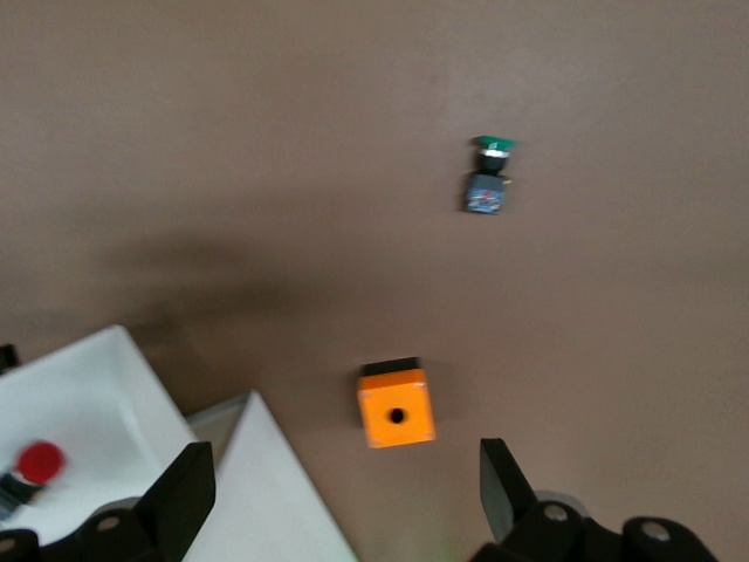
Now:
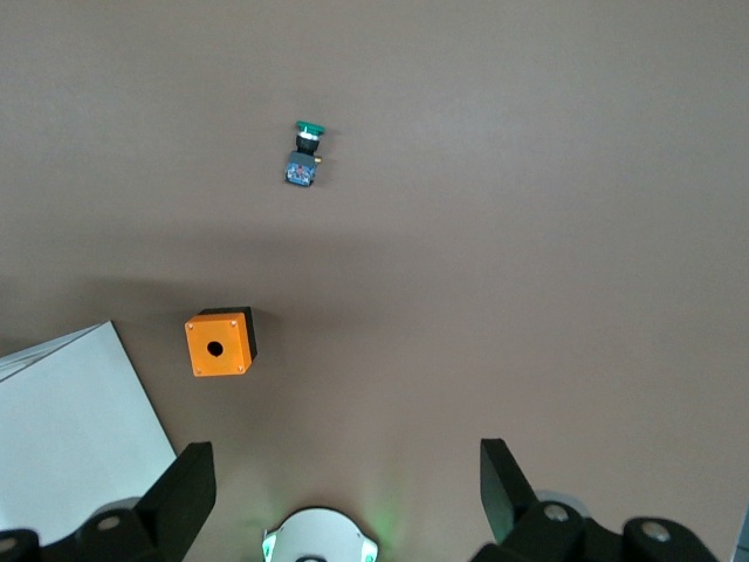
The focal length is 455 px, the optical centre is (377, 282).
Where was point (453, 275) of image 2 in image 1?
[660, 300]
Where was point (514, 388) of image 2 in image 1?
[724, 419]
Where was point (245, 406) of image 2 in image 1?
[411, 466]
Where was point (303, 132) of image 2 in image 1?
[491, 150]
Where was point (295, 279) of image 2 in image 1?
[472, 321]
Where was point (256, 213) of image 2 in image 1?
[426, 250]
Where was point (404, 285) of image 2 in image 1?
[601, 316]
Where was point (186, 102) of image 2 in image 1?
[339, 124]
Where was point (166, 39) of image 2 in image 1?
[313, 48]
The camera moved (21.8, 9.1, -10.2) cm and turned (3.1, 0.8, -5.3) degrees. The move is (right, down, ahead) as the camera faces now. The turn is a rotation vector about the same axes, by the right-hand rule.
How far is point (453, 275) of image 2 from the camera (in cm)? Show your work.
Same point in image 1: (660, 300)
Lens distortion: small
Without the rotation = (660, 300) rotated by (-3.1, -0.8, 5.3) degrees = (649, 350)
Parallax in x = 649 - 453 = 196 px
Pixels from centre = 649 - 377 = 272 px
Depth = (focal length * move right - pixels from centre * move ahead) / parallax = (455 * 21.8 - 272 * (-10.2)) / 196 = (9919 - (-2774.4)) / 196 = 12693.4 / 196 = 64.8 cm
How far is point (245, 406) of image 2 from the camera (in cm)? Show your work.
Same point in image 1: (411, 466)
Lens distortion: small
Without the rotation = (411, 466) rotated by (-3.1, -0.8, 5.3) degrees = (387, 497)
Parallax in x = 387 - 245 = 142 px
Pixels from centre = 387 - 377 = 10 px
Depth = (focal length * move right - pixels from centre * move ahead) / parallax = (455 * 21.8 - 10 * (-10.2)) / 142 = (9919 - (-102)) / 142 = 10021 / 142 = 70.6 cm
